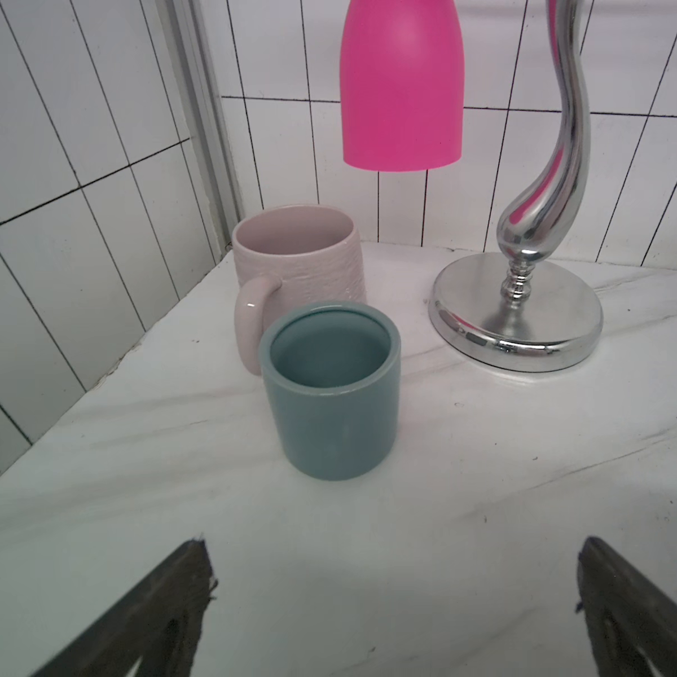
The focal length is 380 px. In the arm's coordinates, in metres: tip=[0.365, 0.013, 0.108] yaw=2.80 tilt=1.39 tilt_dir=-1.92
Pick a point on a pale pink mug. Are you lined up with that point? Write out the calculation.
Pale pink mug: pixel (286, 269)
Where the gripper would land, going straight down: (374, 670)
Error right in the image ~ -0.055 m
Error up in the image ~ 0.165 m
Image right, in the arm's axes = (cos(yaw), sin(yaw)) = (cos(2.80), sin(2.80)) = (-0.942, 0.335)
Image up, in the arm's axes = (-sin(yaw), cos(yaw)) = (-0.335, -0.942)
Move = error right * image right + error up * image up = -0.055 * (-0.942, 0.335) + 0.165 * (-0.335, -0.942) = (-0.003, -0.174) m
Goal = tip + move = (0.365, 0.013) + (-0.003, -0.174) = (0.362, -0.161) m
Length of the move = sqrt((-0.003)**2 + (-0.174)**2) = 0.174 m
Lined up (within 0.02 m)? 0.174 >= 0.02, so no
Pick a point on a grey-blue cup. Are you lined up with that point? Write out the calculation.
Grey-blue cup: pixel (332, 348)
Where the gripper would land, going straight down: (374, 670)
Error right in the image ~ -0.025 m
Error up in the image ~ 0.122 m
Image right, in the arm's axes = (cos(yaw), sin(yaw)) = (cos(2.80), sin(2.80)) = (-0.942, 0.335)
Image up, in the arm's axes = (-sin(yaw), cos(yaw)) = (-0.335, -0.942)
Move = error right * image right + error up * image up = -0.025 * (-0.942, 0.335) + 0.122 * (-0.335, -0.942) = (-0.017, -0.123) m
Goal = tip + move = (0.365, 0.013) + (-0.017, -0.123) = (0.348, -0.110) m
Length of the move = sqrt((-0.017)**2 + (-0.123)**2) = 0.124 m
Lined up (within 0.02 m)? 0.124 >= 0.02, so no
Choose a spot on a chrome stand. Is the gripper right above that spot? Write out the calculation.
Chrome stand: pixel (519, 330)
Where the gripper would land, going straight down: (374, 670)
Error right in the image ~ 0.107 m
Error up in the image ~ 0.183 m
Image right, in the arm's axes = (cos(yaw), sin(yaw)) = (cos(2.80), sin(2.80)) = (-0.942, 0.335)
Image up, in the arm's axes = (-sin(yaw), cos(yaw)) = (-0.335, -0.942)
Move = error right * image right + error up * image up = 0.107 * (-0.942, 0.335) + 0.183 * (-0.335, -0.942) = (-0.162, -0.137) m
Goal = tip + move = (0.365, 0.013) + (-0.162, -0.137) = (0.203, -0.124) m
Length of the move = sqrt((-0.162)**2 + (-0.137)**2) = 0.212 m
Lined up (within 0.02 m)? 0.212 >= 0.02, so no
